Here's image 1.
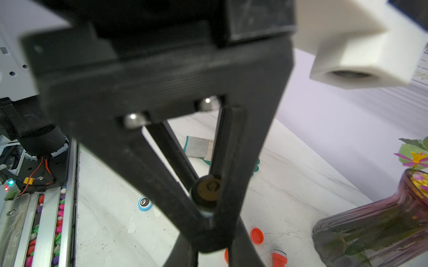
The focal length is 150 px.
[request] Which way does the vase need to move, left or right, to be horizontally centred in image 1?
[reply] Left.
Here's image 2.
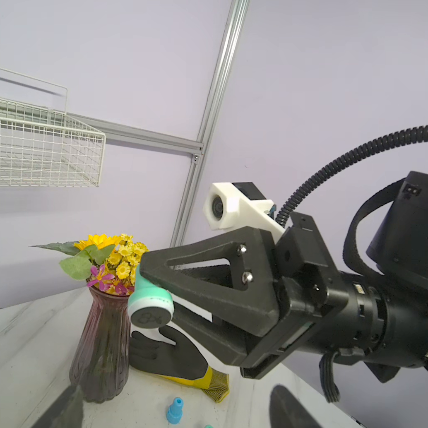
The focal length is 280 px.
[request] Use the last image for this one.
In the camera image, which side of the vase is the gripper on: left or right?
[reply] Right.
